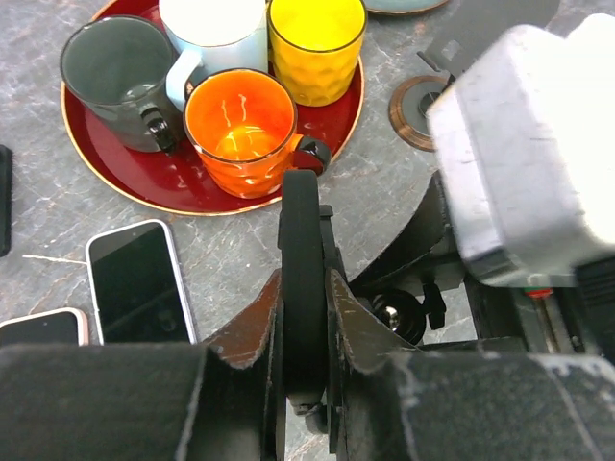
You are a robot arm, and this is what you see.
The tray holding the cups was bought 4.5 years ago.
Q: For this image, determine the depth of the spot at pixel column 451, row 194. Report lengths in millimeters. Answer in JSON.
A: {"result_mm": 72}
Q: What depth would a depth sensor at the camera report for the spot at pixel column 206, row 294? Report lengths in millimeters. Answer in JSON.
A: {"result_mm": 340}
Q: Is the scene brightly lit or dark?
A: Fairly brightly lit.
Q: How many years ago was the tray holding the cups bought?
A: The tray was bought 4.5 years ago.
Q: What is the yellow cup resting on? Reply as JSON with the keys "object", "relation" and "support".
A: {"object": "yellow cup", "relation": "on", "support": "red tray"}
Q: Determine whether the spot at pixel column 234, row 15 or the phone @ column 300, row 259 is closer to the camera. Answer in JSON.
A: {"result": "phone @ column 300, row 259"}
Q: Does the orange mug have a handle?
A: Yes, it does.
